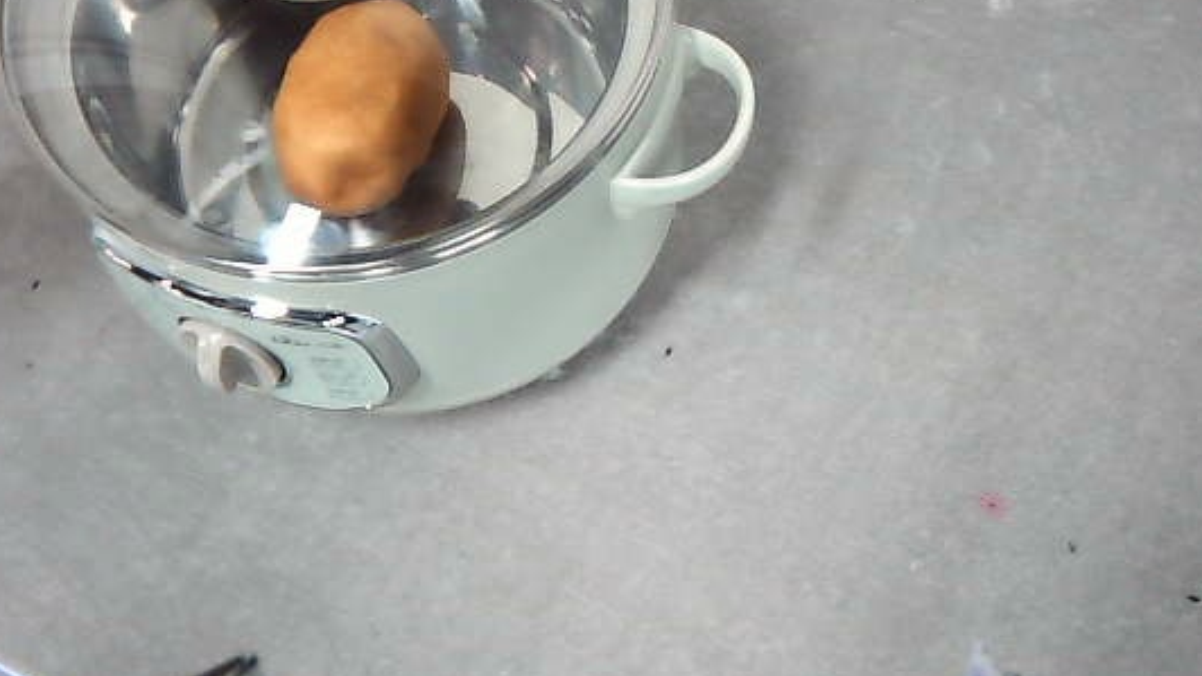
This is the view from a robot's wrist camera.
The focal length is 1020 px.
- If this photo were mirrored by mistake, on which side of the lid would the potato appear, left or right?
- Left.
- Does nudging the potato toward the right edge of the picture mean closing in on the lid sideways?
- No.
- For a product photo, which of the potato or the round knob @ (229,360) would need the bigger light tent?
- The potato.
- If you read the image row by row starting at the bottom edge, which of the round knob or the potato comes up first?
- The round knob.
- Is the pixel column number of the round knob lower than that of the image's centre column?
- Yes.
